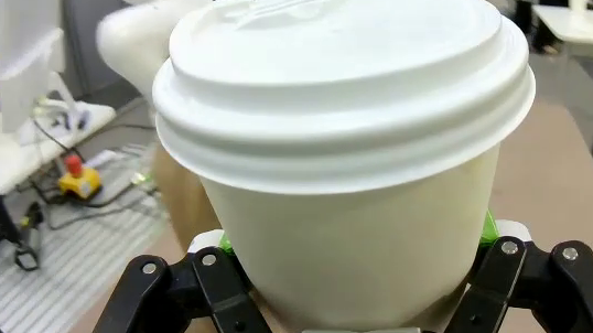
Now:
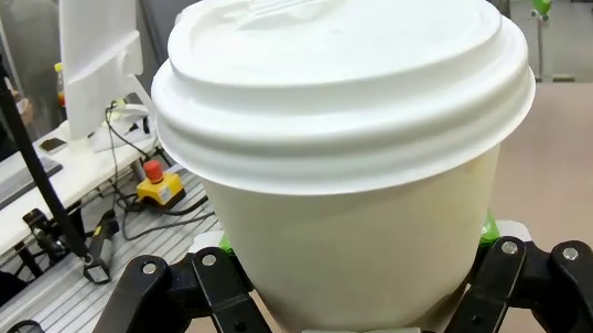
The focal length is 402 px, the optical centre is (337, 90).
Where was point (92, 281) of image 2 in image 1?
[22, 268]
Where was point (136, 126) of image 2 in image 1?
[57, 122]
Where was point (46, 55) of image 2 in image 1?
out of view
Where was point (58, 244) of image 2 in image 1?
out of view
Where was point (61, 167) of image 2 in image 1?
out of view
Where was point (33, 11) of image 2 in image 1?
out of view
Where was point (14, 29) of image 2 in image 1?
out of view
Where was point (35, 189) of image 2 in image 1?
out of view
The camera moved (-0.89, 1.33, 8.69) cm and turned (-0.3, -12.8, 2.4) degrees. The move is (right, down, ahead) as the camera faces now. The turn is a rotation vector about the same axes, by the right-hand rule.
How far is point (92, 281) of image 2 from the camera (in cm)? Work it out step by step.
Same point in image 1: (22, 268)
Lens distortion: too large to triangulate
Estimated depth ≈ 57.7 cm
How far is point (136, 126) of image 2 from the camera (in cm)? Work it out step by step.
Same point in image 1: (57, 122)
Lens distortion: too large to triangulate
Estimated depth ≈ 91.8 cm
